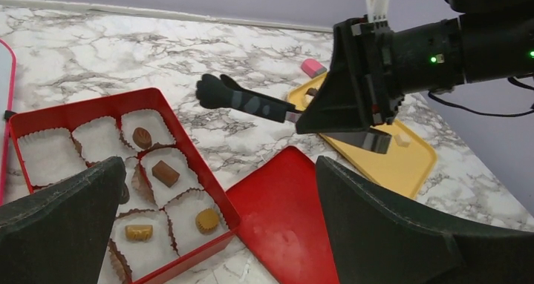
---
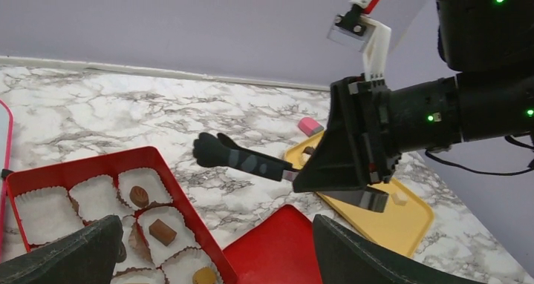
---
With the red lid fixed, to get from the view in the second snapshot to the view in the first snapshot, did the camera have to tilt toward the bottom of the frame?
yes
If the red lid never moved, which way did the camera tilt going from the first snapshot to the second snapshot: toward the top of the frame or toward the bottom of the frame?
toward the top of the frame
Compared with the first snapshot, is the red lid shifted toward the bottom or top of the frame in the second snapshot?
bottom
